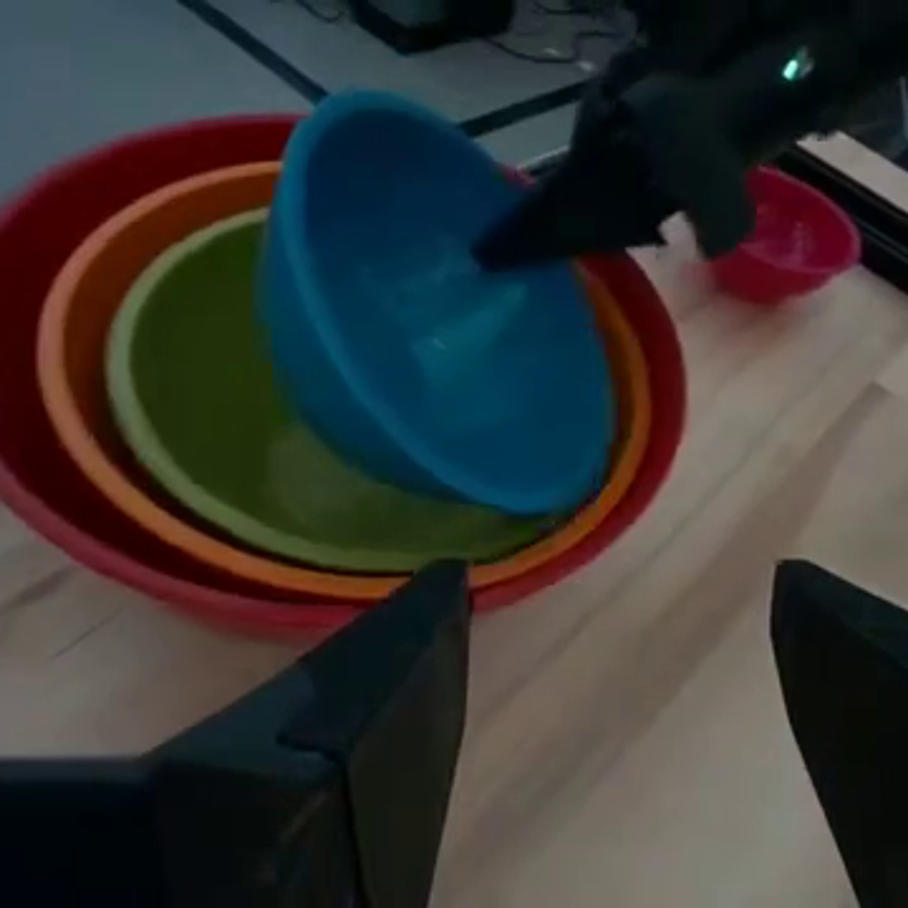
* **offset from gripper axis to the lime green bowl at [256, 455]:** 139 millimetres left / 58 millimetres down
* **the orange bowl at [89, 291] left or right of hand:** left
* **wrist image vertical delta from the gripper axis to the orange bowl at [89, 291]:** 13 millimetres up
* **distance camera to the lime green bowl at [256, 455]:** 342 millimetres
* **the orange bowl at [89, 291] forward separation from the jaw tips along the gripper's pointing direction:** 203 millimetres
